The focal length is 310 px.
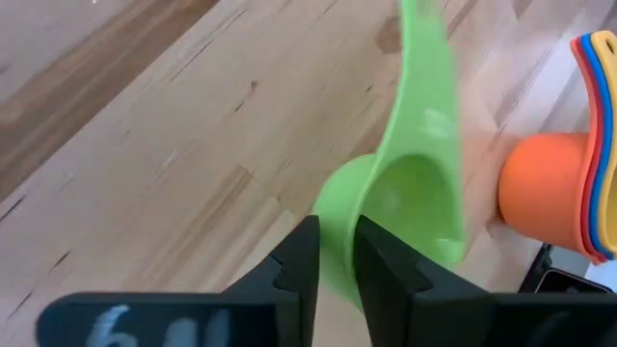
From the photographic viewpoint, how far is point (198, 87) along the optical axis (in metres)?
0.117

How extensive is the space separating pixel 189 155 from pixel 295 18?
0.073m

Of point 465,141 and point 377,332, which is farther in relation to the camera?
point 465,141

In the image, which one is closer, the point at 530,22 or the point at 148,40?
the point at 148,40

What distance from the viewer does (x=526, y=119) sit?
243mm

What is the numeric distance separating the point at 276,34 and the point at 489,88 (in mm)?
159

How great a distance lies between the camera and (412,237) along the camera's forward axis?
0.455 ft

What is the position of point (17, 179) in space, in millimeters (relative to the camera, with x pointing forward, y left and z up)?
(94, 89, -1)

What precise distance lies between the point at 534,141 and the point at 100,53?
259mm

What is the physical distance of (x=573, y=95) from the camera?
28.0 centimetres

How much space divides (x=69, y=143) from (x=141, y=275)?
0.172 ft

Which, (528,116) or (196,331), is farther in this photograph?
(528,116)

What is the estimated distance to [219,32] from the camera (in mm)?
119

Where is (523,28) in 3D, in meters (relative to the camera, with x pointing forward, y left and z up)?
(0.224, -0.155, 0.107)

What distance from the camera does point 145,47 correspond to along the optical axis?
0.107 metres

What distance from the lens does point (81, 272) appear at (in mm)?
106

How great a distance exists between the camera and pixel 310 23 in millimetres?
138

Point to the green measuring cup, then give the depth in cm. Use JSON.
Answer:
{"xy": [405, 208], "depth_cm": 14.2}
